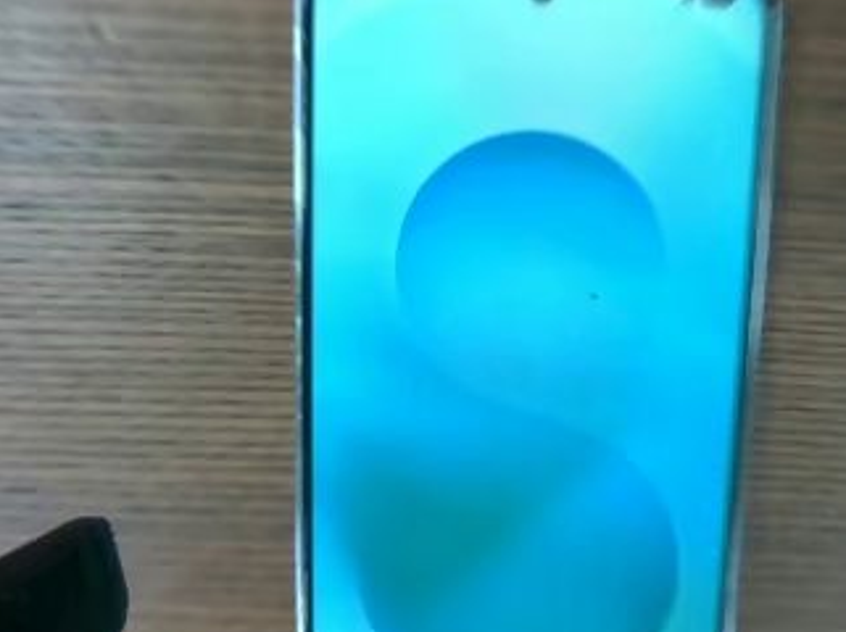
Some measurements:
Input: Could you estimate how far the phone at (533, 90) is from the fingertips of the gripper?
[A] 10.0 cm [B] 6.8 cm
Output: [B] 6.8 cm
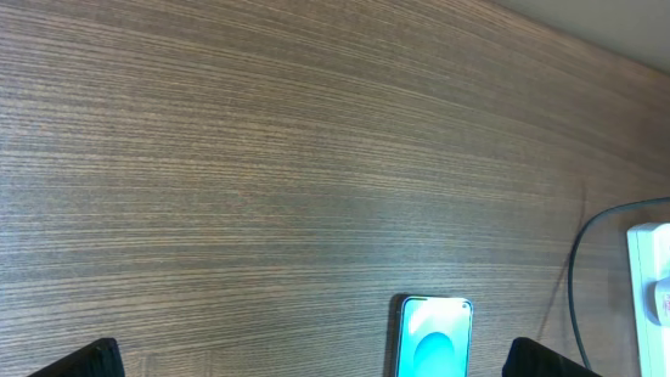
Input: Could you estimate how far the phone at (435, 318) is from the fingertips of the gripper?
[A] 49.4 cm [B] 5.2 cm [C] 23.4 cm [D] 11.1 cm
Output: [C] 23.4 cm
